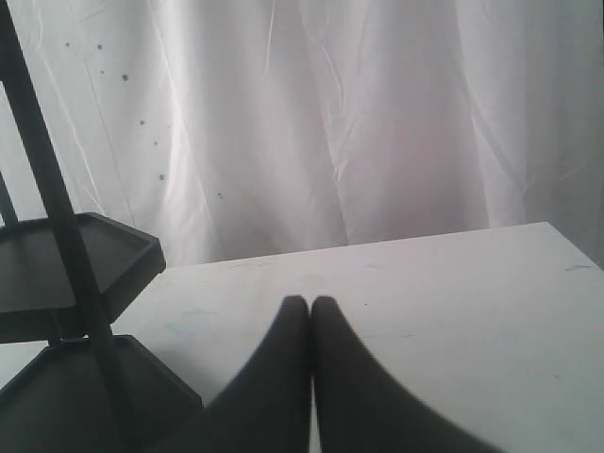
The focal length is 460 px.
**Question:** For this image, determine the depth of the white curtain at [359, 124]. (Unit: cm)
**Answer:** About 76.3 centimeters

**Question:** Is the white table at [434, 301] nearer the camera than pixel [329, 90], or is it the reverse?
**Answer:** The white table at [434, 301]

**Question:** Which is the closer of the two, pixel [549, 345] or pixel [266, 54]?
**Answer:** Pixel [549, 345]

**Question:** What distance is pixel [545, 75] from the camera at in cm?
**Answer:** About 69.1 centimeters

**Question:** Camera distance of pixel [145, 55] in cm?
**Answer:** About 79.2 centimeters

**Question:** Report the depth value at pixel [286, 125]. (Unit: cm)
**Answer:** About 78.5 centimeters

